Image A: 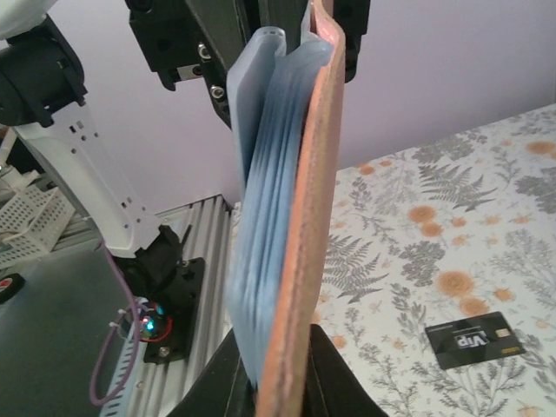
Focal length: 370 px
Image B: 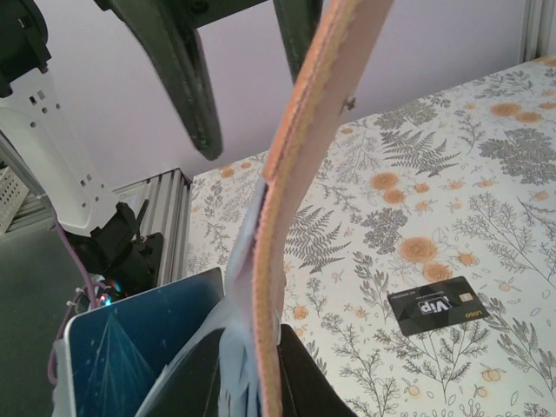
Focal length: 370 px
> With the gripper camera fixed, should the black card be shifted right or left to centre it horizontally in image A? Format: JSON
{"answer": "left"}
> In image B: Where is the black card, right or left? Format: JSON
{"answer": "right"}
